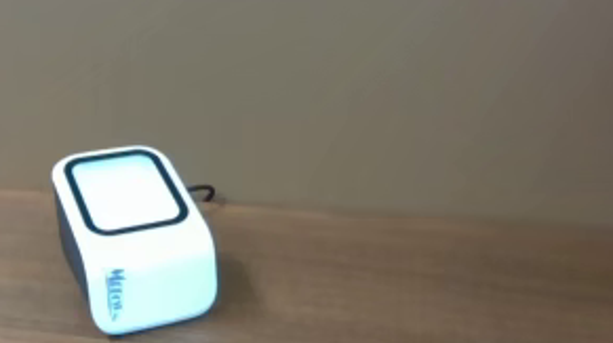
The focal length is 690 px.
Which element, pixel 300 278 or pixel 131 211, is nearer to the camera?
pixel 131 211

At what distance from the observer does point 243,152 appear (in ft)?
2.027

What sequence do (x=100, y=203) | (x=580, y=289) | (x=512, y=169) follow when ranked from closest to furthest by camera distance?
(x=100, y=203) < (x=580, y=289) < (x=512, y=169)

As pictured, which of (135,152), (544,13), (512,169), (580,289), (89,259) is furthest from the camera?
(512,169)

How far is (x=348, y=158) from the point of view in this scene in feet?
2.028

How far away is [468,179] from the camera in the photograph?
0.623m

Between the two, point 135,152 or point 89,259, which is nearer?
point 89,259

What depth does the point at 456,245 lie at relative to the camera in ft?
1.931

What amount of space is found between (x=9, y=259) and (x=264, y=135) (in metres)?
0.243

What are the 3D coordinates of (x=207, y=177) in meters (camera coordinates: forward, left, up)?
(0.629, 0.092, -0.006)

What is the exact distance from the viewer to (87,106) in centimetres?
60.5

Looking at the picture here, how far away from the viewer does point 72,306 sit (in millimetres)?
456

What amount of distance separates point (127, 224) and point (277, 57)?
0.711 ft

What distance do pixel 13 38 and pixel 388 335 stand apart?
40.5cm

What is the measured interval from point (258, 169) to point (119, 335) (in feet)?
0.775

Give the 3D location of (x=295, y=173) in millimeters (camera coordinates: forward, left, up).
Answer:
(624, 12, -2)

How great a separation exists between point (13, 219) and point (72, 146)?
0.297 feet

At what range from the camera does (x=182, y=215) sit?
456 millimetres

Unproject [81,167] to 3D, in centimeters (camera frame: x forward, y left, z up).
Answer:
(47.0, 16.0, 0.4)

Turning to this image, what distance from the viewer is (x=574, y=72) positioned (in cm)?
58.6

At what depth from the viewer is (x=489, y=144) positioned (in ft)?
2.001

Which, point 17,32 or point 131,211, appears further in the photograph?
point 17,32

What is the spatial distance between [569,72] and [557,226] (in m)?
0.132
